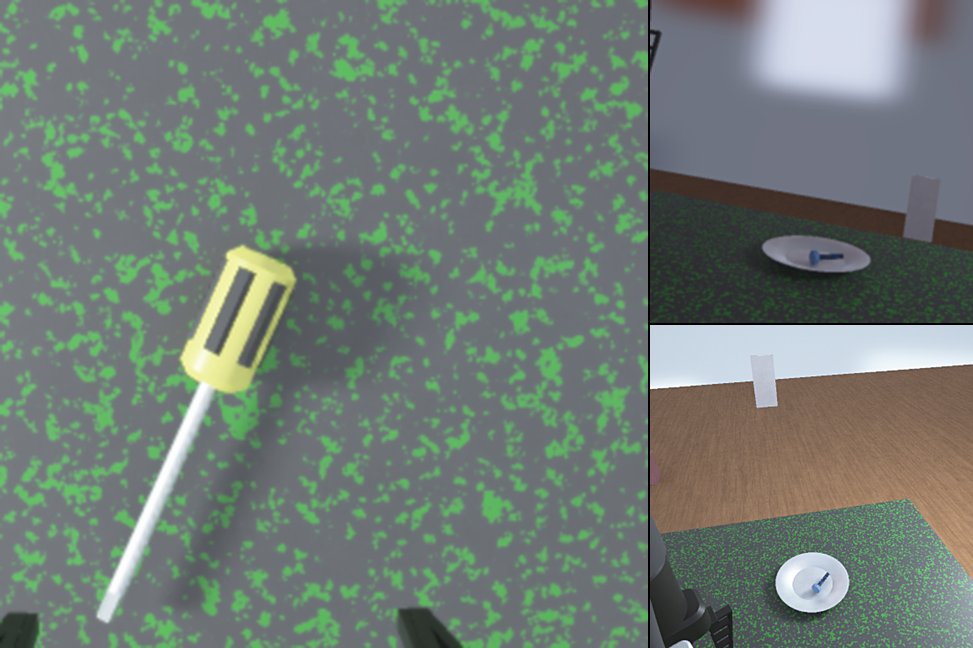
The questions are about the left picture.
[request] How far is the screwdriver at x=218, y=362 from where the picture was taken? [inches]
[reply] It's 11.5 inches away.
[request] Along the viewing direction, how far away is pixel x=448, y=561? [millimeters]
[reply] Pixel x=448, y=561 sits about 333 millimeters away.
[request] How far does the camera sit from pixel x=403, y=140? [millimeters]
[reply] I'd say 313 millimeters.
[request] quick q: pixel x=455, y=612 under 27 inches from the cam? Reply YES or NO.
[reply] YES.
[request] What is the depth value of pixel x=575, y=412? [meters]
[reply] Maybe 0.330 meters.
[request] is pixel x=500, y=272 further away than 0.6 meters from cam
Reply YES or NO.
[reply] NO.
